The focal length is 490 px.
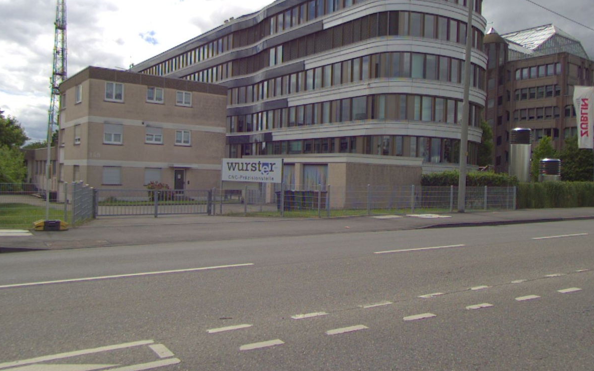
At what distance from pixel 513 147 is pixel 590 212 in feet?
42.9

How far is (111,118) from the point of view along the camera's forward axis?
112ft

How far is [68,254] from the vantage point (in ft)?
28.6

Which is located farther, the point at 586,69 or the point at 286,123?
the point at 586,69

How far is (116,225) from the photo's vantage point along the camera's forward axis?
12711 mm

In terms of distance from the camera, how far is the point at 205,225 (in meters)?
13.5

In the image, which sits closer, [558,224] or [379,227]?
[379,227]

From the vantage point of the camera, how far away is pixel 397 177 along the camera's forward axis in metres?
28.4

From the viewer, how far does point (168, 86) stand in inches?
1447

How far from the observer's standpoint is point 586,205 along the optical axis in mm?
27317

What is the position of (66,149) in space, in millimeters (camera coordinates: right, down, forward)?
(-17735, -2648, 36691)

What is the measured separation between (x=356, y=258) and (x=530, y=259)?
3.30m

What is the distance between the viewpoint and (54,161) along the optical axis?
46.8 metres

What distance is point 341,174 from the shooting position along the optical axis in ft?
84.4

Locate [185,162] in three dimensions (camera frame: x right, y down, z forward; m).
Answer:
(-8.52, -1.67, 36.85)

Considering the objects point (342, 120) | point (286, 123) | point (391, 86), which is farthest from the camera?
point (286, 123)

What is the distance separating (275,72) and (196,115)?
1855 cm

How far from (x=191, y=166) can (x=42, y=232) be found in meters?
27.7

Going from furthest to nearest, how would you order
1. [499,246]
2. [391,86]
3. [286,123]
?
1. [286,123]
2. [391,86]
3. [499,246]

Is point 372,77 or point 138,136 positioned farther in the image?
point 372,77

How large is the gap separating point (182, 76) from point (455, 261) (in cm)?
3209

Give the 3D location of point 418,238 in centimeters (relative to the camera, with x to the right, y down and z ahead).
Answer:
(296, 126, 1248)

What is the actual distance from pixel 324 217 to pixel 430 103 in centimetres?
3093
